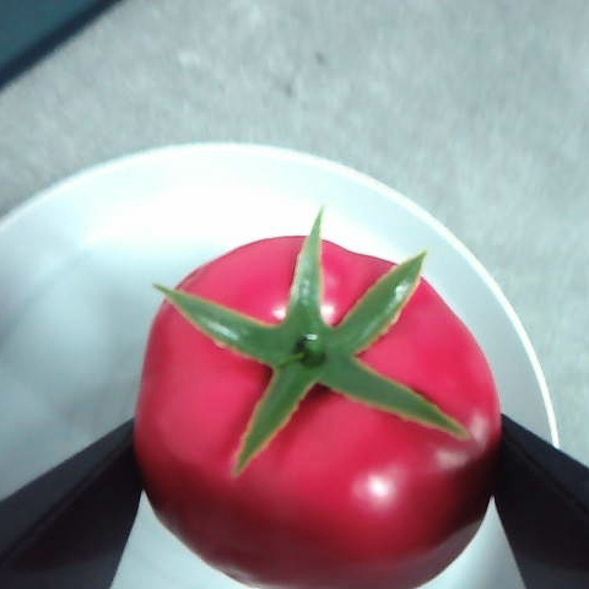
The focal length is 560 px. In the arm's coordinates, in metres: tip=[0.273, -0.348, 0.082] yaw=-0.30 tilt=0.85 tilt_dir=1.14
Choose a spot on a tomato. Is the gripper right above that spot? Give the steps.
Tomato: at (315, 419)
Where the gripper would land: (322, 429)
Error right in the picture ~ -0.006 m
Error up in the picture ~ -0.006 m
Picture right, in the arm's axes = (cos(yaw), sin(yaw)) = (cos(-0.30), sin(-0.30)) = (0.955, -0.296)
Picture up, in the arm's axes = (-sin(yaw), cos(yaw)) = (0.296, 0.955)
Move = error right * picture right + error up * picture up = -0.006 * (0.955, -0.296) + (-0.006) * (0.296, 0.955) = (-0.008, -0.004) m
Target = tip + move = (0.273, -0.348) + (-0.008, -0.004) = (0.265, -0.352) m
Distance to move = sqrt((-0.008)**2 + (-0.004)**2) = 0.009 m
Lined up (within 0.02 m)? 0.009 < 0.02, so yes
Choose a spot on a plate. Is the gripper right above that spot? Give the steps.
Plate: at (41, 308)
Where the gripper would land: (322, 429)
Error right in the picture ~ -0.080 m
Error up in the picture ~ 0.046 m
Picture right, in the arm's axes = (cos(yaw), sin(yaw)) = (cos(-0.30), sin(-0.30)) = (0.955, -0.296)
Picture up, in the arm's axes = (-sin(yaw), cos(yaw)) = (0.296, 0.955)
Move = error right * picture right + error up * picture up = -0.080 * (0.955, -0.296) + 0.046 * (0.296, 0.955) = (-0.063, 0.068) m
Target = tip + move = (0.273, -0.348) + (-0.063, 0.068) = (0.210, -0.280) m
Distance to move = sqrt((-0.063)**2 + 0.068**2) = 0.093 m
Lined up (within 0.02 m)? 0.093 >= 0.02, so no
